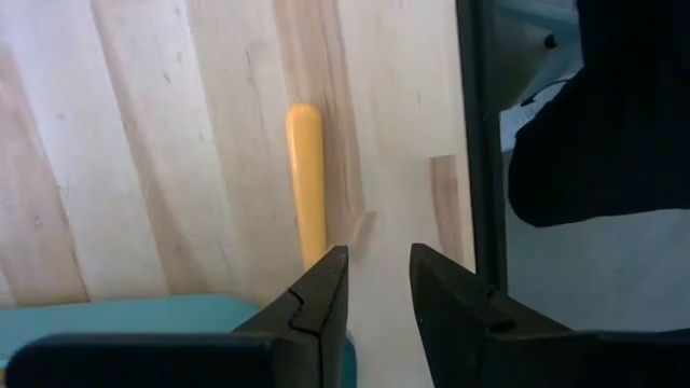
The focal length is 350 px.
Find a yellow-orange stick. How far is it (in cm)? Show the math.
Pixel: (305, 177)
Endpoints: (293, 186), (324, 185)
Span in the image = sqrt((324 - 293)^2 + (186 - 185)^2) = 31 px
True span ≈ 1.8 cm
Depth = focal length * true span / span in the image = 350 * 1.8 / 31 = 20.3 cm
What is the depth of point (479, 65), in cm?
19.2
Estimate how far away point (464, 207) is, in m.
0.21
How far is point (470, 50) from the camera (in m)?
0.19
